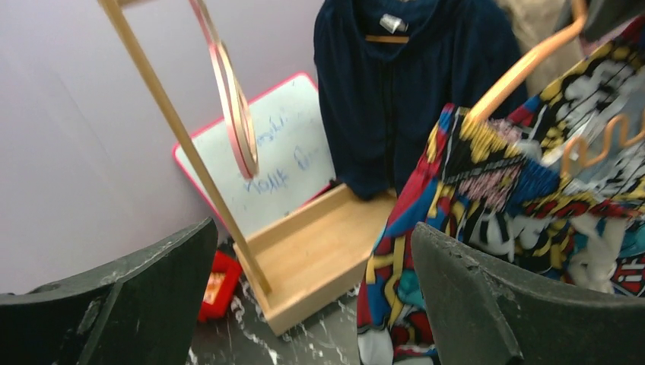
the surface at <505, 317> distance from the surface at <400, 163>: 65 centimeters
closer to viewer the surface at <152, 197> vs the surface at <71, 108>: the surface at <71, 108>
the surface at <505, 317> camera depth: 7 centimeters
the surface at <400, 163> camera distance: 70 centimeters
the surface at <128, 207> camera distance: 72 centimeters
